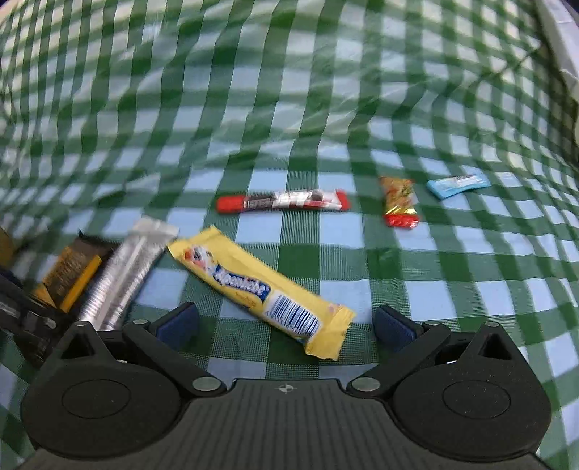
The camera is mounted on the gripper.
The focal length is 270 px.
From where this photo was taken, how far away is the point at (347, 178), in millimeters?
238 millimetres

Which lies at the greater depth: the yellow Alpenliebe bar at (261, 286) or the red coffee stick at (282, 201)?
the red coffee stick

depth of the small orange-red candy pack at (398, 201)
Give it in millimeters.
204 millimetres

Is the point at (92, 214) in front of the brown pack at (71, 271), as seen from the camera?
no

